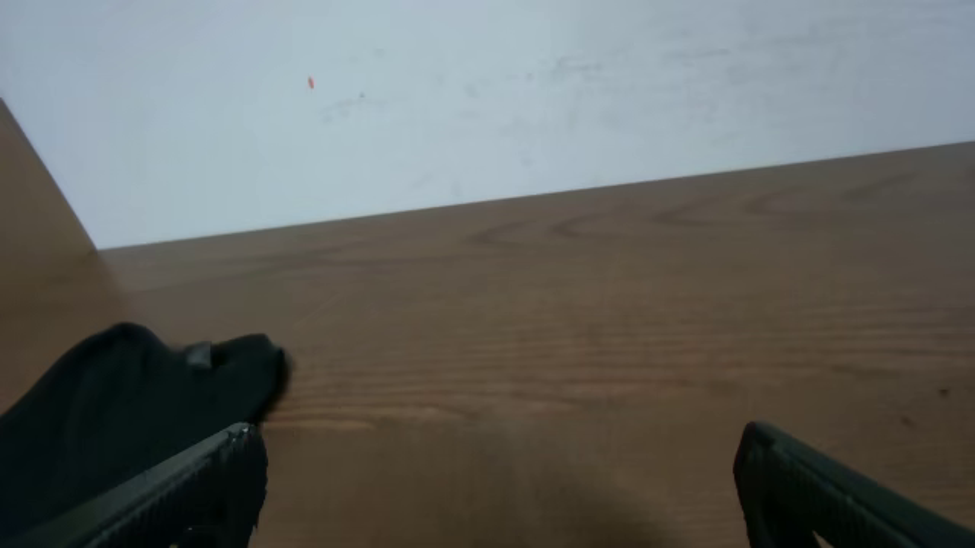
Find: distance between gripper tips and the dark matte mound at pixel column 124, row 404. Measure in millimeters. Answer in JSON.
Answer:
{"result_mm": 347}
